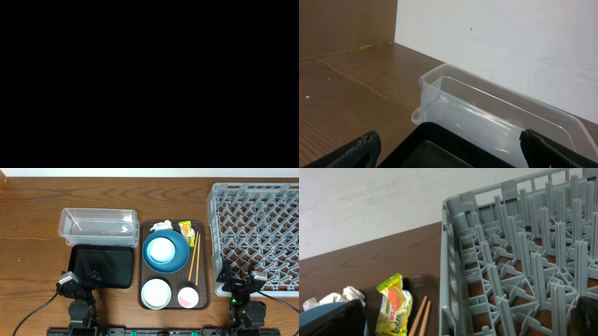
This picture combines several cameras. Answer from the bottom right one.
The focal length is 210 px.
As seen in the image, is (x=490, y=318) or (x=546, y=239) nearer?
(x=490, y=318)

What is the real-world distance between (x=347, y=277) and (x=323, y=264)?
0.15 m

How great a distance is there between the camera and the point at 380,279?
46.3 cm

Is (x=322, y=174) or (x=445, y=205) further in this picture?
(x=322, y=174)

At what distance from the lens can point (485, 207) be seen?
1.564 feet

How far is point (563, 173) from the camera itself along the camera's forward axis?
450mm

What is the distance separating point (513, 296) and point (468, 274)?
97mm

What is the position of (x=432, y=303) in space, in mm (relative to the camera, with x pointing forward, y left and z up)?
(353, 25, -83)

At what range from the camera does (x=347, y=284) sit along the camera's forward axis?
48.5cm

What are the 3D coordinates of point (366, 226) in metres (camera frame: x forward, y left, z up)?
(0.626, 0.234, 0.075)

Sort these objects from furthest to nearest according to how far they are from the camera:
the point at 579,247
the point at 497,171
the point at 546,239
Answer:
the point at 497,171 > the point at 546,239 > the point at 579,247

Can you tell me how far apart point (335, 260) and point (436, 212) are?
1.005 ft

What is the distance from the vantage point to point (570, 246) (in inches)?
12.97

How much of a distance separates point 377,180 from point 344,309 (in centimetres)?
53.5

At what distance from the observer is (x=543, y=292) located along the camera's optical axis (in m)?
0.27

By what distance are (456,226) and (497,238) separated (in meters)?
0.10

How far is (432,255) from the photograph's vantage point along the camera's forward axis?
48.0cm

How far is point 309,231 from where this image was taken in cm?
63.6

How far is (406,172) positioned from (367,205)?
0.14 metres

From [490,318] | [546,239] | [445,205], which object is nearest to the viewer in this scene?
[490,318]

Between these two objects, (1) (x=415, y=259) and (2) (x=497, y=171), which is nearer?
(1) (x=415, y=259)

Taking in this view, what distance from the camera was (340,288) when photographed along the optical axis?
479mm

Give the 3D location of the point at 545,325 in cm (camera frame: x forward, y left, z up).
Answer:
(25.4, -11.7, -8.9)
